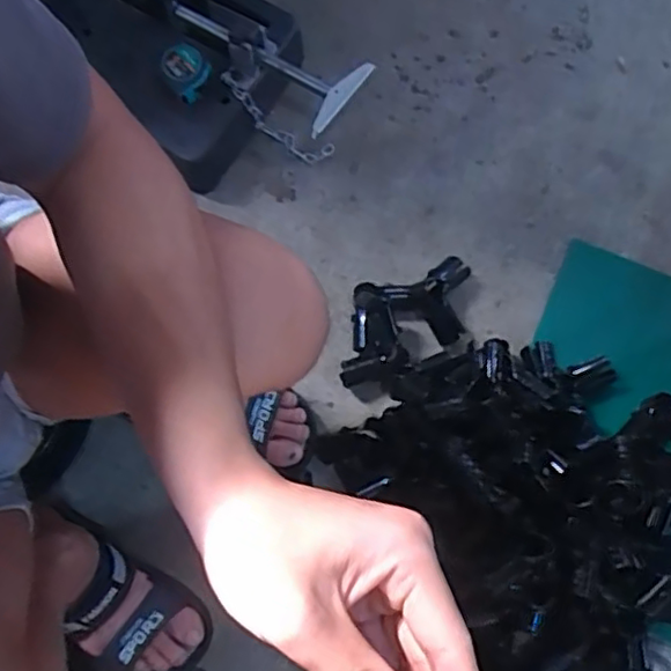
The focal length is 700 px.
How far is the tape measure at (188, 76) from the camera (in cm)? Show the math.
Edge pixels: (162, 56), (198, 96)
Actual size ≈ 6.4 cm
Size in pixels = √((198 − 162)² + (96 − 56)²) = 54 px
Distance from the camera = focal length × actual size / size in pixels = 700 × 6.4 / 54 = 83.0 cm
